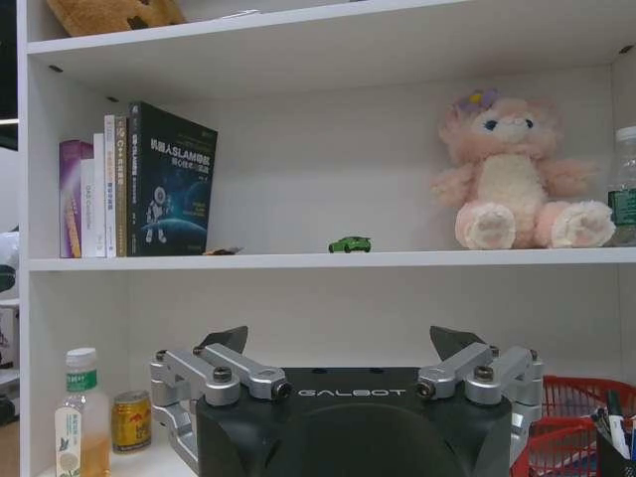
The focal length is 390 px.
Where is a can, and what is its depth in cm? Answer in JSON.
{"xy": [131, 420], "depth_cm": 67.9}
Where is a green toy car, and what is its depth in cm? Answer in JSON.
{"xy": [349, 244], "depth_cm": 56.9}
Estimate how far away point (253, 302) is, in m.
0.799
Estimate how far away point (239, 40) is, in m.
0.583
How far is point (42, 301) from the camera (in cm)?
63.5
